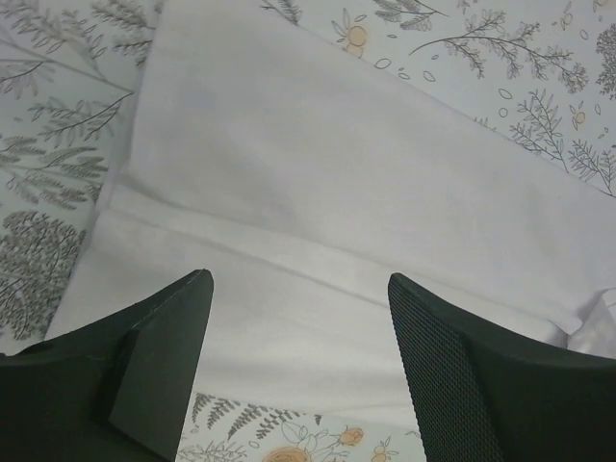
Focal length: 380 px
Which of the spot at [357, 88] and the spot at [615, 259] is the camera farther from?
[A] the spot at [357, 88]
[B] the spot at [615, 259]
B
Tell me the distance from the viewpoint to the spot at [515, 17].
[A] 43.8 centimeters
[B] 22.6 centimeters
[C] 11.6 centimeters
B
Tell me the distance between the camera and the spot at [380, 83].
[A] 42.2 centimeters
[B] 11.5 centimeters
[C] 22.0 centimeters
C
